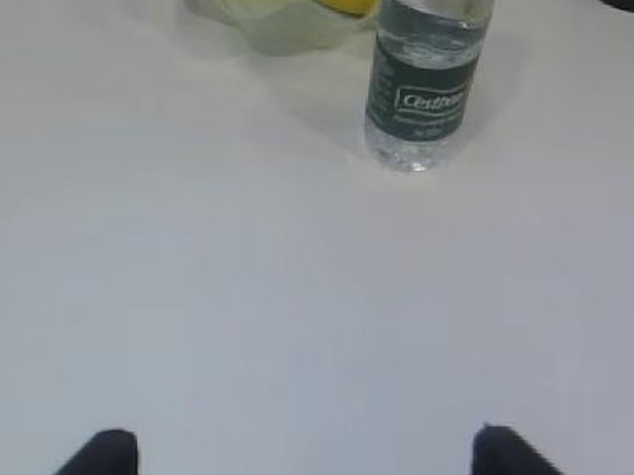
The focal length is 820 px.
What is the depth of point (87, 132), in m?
0.53
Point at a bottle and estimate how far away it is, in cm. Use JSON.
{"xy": [434, 12], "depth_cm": 42.6}
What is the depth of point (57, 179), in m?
0.50
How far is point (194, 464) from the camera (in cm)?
39.2
